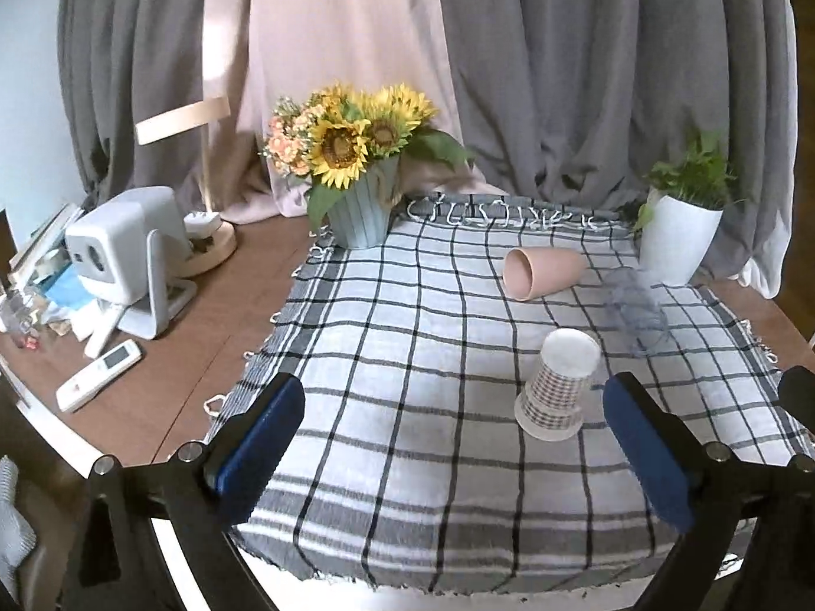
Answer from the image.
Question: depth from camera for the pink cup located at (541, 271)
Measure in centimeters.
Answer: 47.2 cm

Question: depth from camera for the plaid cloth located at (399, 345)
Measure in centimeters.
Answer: 41.5 cm

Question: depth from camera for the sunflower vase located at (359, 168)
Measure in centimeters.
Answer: 44.5 cm

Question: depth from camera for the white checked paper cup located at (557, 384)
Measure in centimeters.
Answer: 28.6 cm

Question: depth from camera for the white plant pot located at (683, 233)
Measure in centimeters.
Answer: 49.9 cm

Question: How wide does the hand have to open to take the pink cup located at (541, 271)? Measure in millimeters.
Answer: 68 mm

